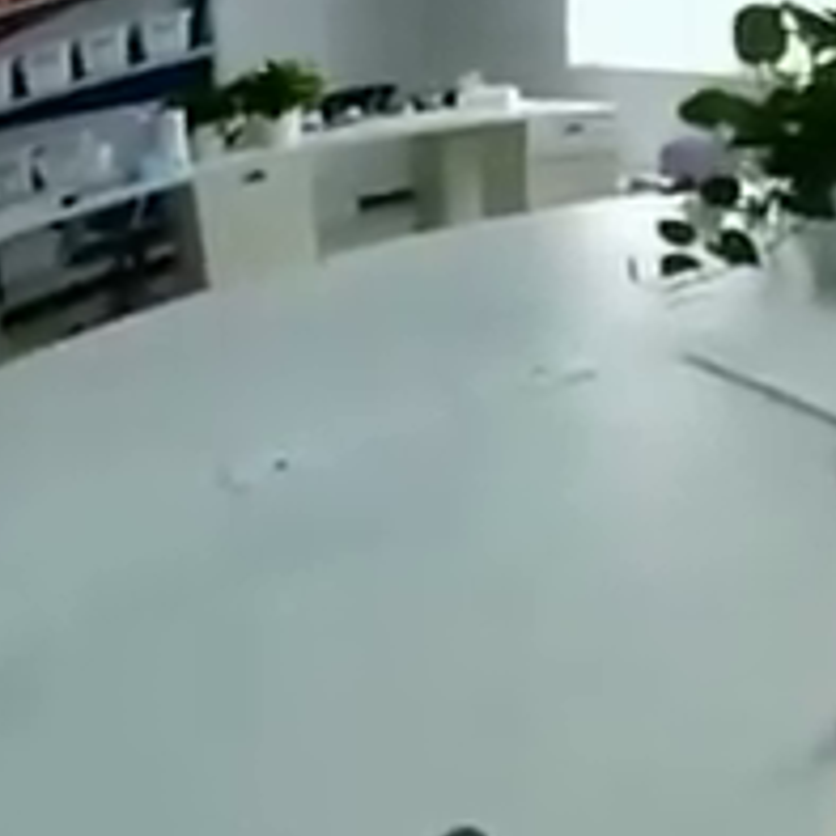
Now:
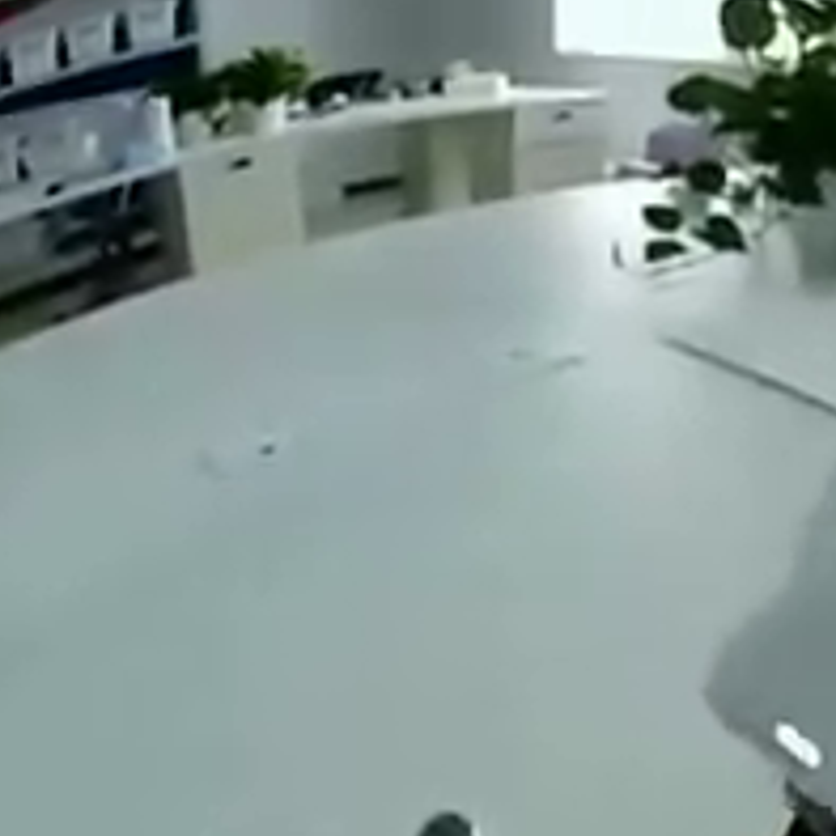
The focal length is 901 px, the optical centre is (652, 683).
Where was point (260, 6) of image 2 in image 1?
[274, 18]
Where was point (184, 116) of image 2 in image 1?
[198, 129]
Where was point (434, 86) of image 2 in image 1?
[447, 99]
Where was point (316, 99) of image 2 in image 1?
[329, 112]
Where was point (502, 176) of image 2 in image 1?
[515, 189]
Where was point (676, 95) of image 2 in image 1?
[688, 109]
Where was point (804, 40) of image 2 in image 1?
[816, 53]
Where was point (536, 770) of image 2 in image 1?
[552, 784]
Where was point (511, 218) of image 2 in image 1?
[525, 232]
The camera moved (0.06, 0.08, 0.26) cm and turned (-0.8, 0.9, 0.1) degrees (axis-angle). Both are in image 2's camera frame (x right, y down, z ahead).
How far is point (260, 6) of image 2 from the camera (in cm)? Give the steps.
Same point in image 1: (274, 18)
Lens distortion: too large to triangulate
Depth: about 374.0 cm
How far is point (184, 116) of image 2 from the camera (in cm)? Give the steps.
Same point in image 1: (198, 129)
Lens distortion: too large to triangulate
Depth: about 263.9 cm
